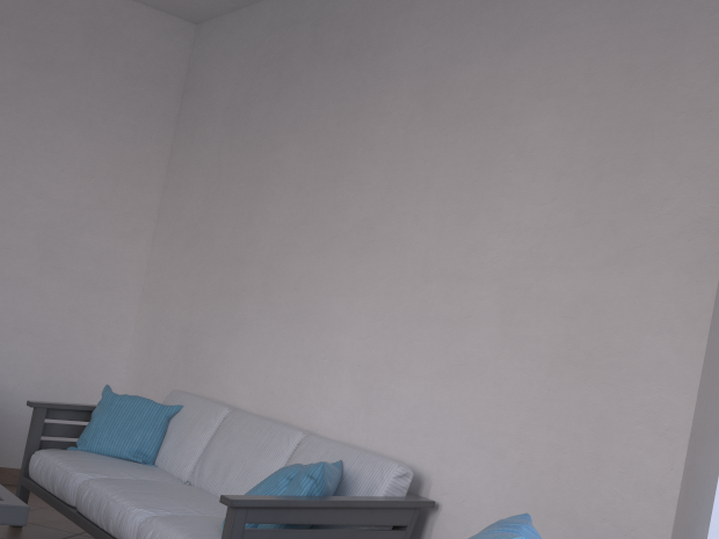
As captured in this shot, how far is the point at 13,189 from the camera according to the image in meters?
5.86

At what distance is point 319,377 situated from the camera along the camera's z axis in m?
4.46

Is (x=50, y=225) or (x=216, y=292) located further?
(x=50, y=225)

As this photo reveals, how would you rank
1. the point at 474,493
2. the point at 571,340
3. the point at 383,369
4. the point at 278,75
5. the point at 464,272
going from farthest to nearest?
the point at 278,75 > the point at 383,369 > the point at 464,272 > the point at 474,493 > the point at 571,340

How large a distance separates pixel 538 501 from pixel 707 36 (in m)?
1.52

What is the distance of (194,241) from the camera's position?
19.1 feet

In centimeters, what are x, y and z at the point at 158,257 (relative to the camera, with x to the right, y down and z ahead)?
(-119, -7, 619)

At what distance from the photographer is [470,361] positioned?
3663 mm

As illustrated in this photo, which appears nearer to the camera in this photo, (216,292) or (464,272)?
(464,272)

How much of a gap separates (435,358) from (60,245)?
9.84 ft

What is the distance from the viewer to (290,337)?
4.73m

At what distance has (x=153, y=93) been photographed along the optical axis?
20.6 feet

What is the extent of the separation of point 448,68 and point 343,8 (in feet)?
3.30

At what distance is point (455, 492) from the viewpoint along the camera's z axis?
3.58 meters

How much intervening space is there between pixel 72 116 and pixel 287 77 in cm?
148

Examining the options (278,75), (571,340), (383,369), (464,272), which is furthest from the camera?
(278,75)

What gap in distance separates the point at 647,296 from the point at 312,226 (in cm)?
205

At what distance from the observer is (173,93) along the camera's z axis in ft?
20.9

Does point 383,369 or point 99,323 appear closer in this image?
point 383,369

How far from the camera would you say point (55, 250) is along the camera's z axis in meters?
6.00

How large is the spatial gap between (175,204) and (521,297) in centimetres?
313

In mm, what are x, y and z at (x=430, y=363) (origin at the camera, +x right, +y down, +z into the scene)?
(268, 353, 3845)

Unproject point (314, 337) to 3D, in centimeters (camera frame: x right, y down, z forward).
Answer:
(-20, 30, 456)
